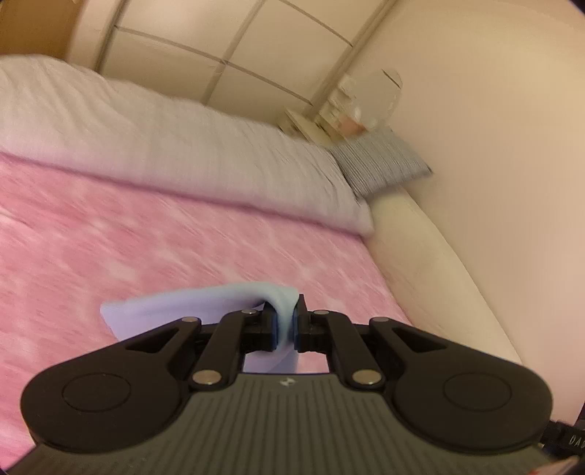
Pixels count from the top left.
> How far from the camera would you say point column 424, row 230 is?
It's about 106.0 centimeters away.
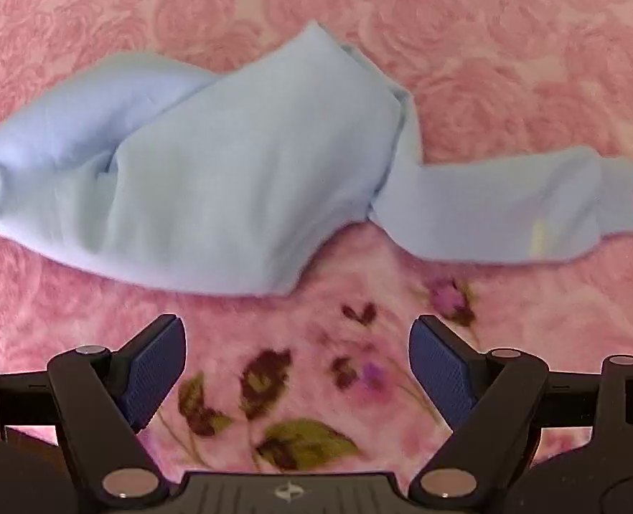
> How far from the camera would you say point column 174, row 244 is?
It's about 42.6 centimeters away.
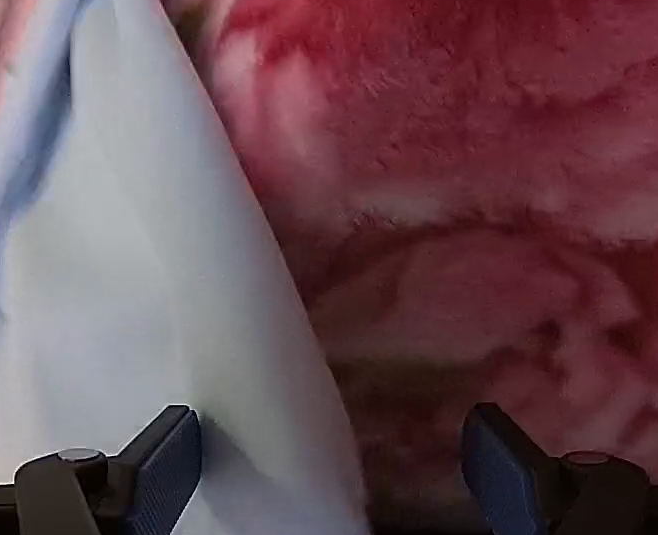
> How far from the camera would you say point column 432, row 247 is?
It's about 17.2 centimeters away.
